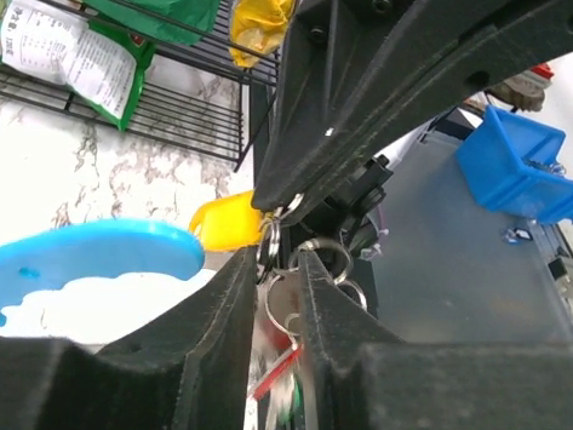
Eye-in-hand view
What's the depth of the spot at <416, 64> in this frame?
Around 14.2 cm.
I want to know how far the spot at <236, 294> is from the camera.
Around 10.5 cm.
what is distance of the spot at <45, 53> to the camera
Around 47.8 cm.
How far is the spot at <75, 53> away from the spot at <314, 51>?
Around 39.1 cm.
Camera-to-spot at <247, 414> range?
Around 44.5 cm.
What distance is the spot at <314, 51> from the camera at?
Around 18.3 cm.
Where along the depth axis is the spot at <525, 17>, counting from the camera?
Around 13.2 cm.
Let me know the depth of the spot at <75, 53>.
Around 48.4 cm.
